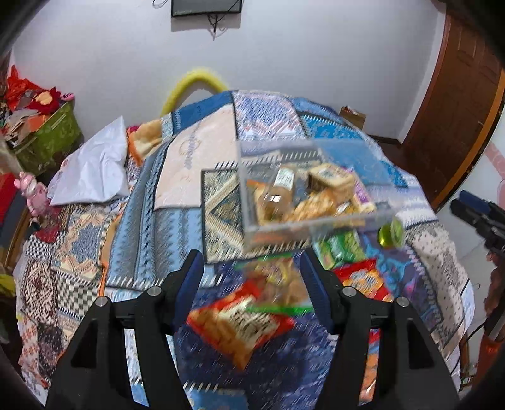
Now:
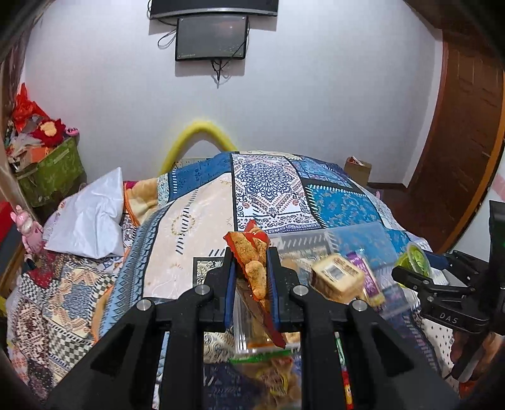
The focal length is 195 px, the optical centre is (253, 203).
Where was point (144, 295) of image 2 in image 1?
[155, 206]
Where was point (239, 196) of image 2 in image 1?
[240, 121]
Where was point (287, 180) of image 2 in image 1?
[283, 110]
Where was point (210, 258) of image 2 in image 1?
[216, 170]
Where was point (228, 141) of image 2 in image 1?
[224, 88]
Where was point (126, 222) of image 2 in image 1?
[130, 165]
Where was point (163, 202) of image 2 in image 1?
[167, 137]
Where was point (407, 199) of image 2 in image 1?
[401, 155]
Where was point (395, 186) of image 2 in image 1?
[389, 141]
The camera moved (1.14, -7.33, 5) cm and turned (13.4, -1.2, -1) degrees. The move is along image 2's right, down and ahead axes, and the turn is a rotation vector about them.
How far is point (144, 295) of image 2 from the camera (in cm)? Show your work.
In image 1: (155, 206)
Lens distortion: too large to triangulate
Depth by eye: about 25.5 cm
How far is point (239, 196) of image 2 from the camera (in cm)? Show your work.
In image 1: (240, 121)
Lens distortion: too large to triangulate
Depth by eye: about 41.6 cm
